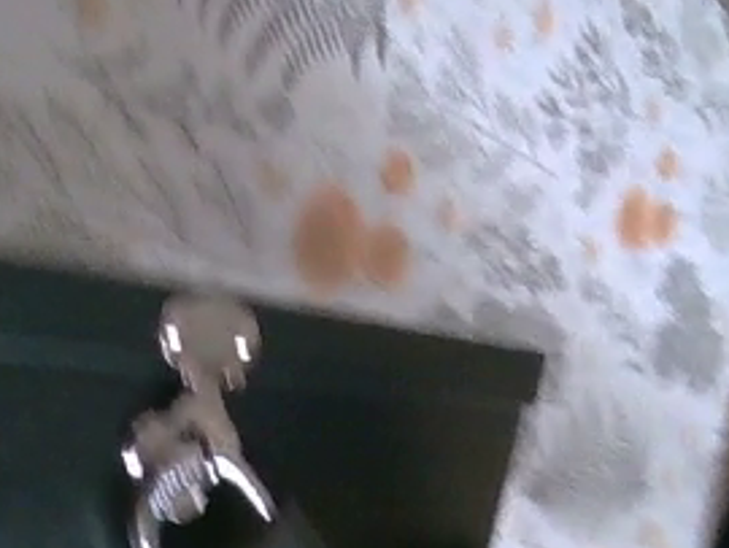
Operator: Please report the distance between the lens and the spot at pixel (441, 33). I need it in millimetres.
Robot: 528 mm.
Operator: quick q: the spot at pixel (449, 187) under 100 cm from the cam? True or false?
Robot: True.
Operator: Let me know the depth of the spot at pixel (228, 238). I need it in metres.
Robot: 0.429 m.
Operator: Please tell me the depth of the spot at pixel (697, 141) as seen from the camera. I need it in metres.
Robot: 0.751 m.
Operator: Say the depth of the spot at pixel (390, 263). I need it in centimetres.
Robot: 51.0 cm.
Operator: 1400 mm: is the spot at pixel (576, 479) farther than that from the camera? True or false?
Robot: False.
